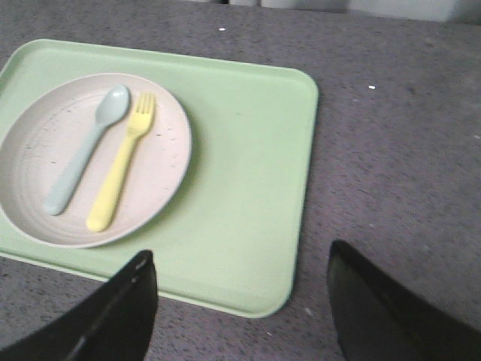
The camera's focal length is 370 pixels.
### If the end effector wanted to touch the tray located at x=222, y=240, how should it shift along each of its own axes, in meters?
Shift 0.019 m left, 0.110 m down and 0.202 m forward.

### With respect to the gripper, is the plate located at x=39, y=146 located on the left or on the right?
Left, I think.

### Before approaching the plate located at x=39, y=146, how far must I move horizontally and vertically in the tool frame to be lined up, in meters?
Go 0.222 m left and 0.046 m down.

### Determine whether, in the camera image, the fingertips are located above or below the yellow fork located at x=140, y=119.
In the camera image, the fingertips are below the yellow fork located at x=140, y=119.

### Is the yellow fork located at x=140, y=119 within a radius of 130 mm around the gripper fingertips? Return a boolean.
false

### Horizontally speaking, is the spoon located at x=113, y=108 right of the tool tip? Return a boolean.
false

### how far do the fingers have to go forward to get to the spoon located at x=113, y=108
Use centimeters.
About 31.4 cm.

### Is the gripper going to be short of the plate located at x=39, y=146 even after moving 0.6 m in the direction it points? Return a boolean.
false

